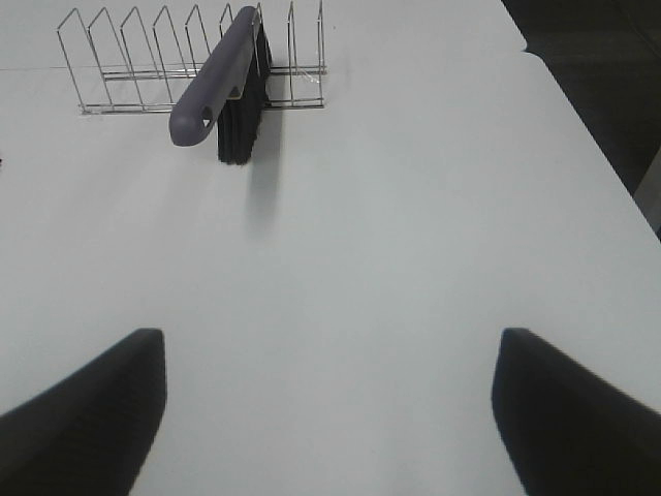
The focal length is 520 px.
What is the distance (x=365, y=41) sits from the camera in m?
0.735

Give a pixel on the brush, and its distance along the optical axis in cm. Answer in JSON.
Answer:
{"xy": [222, 83], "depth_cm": 45.1}

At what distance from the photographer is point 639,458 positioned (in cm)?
7.1

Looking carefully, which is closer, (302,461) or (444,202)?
(302,461)

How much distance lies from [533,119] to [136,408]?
591 mm

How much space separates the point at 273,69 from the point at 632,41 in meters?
2.128

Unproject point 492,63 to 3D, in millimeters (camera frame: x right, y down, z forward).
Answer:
(213, -220, 687)

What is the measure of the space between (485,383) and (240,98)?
0.346 meters

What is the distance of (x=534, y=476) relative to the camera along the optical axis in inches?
4.04

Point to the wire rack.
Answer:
[134,62]

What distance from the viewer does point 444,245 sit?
47.0cm

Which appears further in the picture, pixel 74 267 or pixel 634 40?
pixel 634 40

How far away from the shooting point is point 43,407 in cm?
8.2

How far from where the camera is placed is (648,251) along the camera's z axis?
46.1 cm

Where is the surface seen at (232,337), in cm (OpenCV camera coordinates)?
(-7.7, 8.4, 40.8)

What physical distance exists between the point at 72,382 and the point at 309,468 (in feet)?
0.923

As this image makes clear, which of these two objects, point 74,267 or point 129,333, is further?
point 74,267

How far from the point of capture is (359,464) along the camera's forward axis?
0.339 meters

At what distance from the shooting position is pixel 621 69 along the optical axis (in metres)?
2.072
